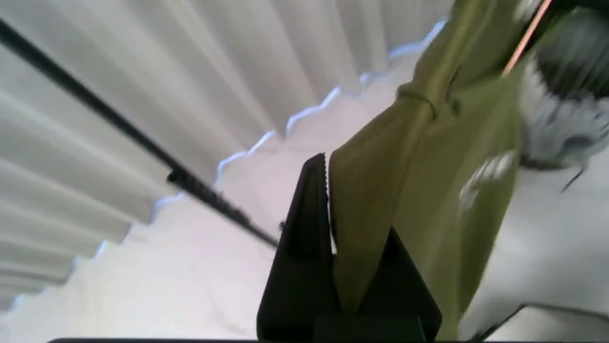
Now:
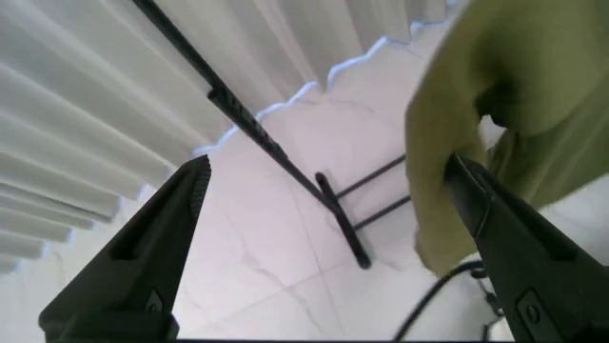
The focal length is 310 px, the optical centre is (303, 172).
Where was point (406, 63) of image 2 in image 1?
[358, 112]
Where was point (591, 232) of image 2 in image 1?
[529, 266]
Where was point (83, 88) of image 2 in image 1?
[34, 152]
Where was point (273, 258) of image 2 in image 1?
[242, 313]
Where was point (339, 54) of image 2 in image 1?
[296, 105]
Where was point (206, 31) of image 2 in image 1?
[165, 92]
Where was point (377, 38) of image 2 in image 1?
[330, 89]
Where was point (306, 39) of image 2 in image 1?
[264, 94]
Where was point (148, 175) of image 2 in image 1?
[107, 233]
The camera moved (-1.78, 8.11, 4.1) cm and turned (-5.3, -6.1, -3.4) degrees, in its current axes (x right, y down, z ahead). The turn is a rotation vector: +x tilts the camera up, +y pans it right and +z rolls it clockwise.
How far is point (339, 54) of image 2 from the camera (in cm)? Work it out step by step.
Same point in image 1: (296, 105)
Lens distortion: small
Without the rotation = (296, 105) rotated by (5.3, 6.1, 3.4) degrees = (334, 75)
Parallax in y = 75 - 54 = 21 px
Pixels from centre = 75 - 172 = -97 px
Depth = (focal length · move down - pixels from centre · move ahead) / parallax = (310 · 8.11 - (-97) · 4.1) / 21 = (2514.1 - (-397.7)) / 21 = 2911.8 / 21 = 138.7 cm
